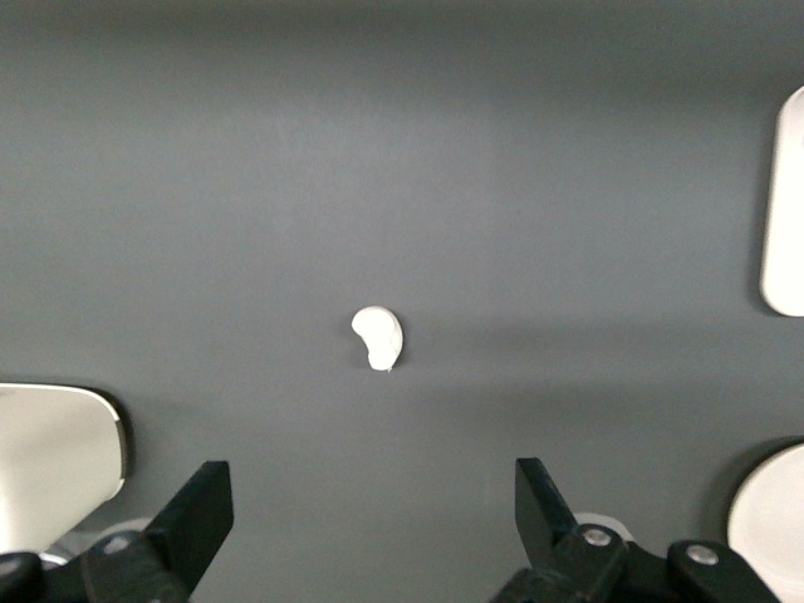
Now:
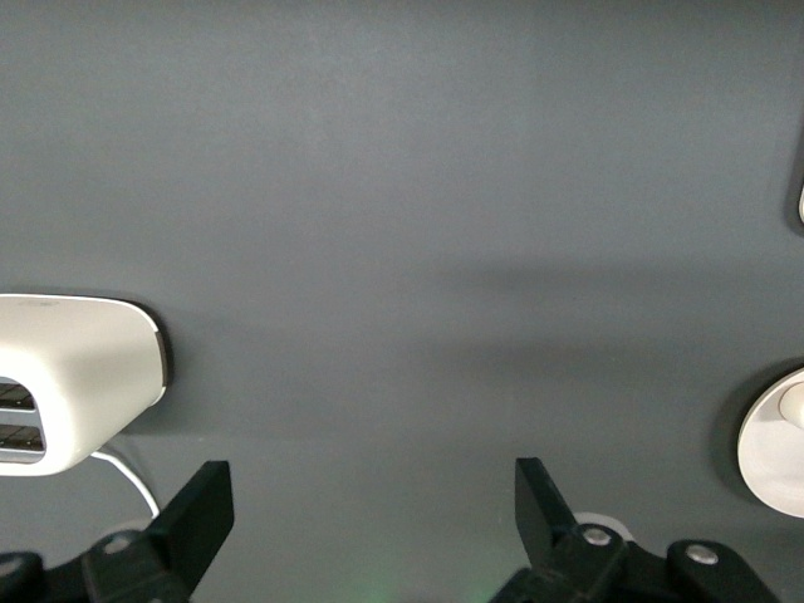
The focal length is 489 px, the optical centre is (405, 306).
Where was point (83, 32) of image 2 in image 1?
[60, 129]
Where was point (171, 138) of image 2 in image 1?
[141, 227]
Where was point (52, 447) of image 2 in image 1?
out of view
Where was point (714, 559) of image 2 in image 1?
on the gripper
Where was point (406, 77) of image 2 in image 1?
[372, 168]
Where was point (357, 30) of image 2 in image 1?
[324, 126]
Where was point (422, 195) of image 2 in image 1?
[390, 279]
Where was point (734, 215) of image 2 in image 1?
[700, 295]
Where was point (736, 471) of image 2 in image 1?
hidden
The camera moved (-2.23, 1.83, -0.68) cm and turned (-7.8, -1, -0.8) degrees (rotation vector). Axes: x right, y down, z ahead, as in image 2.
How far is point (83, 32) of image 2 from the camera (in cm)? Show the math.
In image 1: (60, 129)
Lens distortion: small
Without the rotation = (60, 129) rotated by (7.8, 1, 0.8) degrees = (55, 47)
Disparity in x = 55 − 83 = -28 px
Pixels from centre = 55 − 405 = -350 px
Depth = (focal length × move right − pixels from centre × move ahead) ÷ disparity = (489 × (-2.23) − (-350) × (-0.68)) ÷ (-28) = (-1090.47 − 238) ÷ (-28) = -1328.47 ÷ (-28) = 47.4 cm
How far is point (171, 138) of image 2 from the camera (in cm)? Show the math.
In image 1: (141, 227)
Lens distortion: small
Without the rotation = (141, 227) rotated by (7.8, 1, 0.8) degrees = (145, 154)
Disparity in x = 145 − 171 = -26 px
Pixels from centre = 145 − 405 = -260 px
Depth = (focal length × move right − pixels from centre × move ahead) ÷ disparity = (489 × (-2.23) − (-260) × (-0.68)) ÷ (-26) = (-1090.47 − 176.8) ÷ (-26) = -1267.27 ÷ (-26) = 48.7 cm
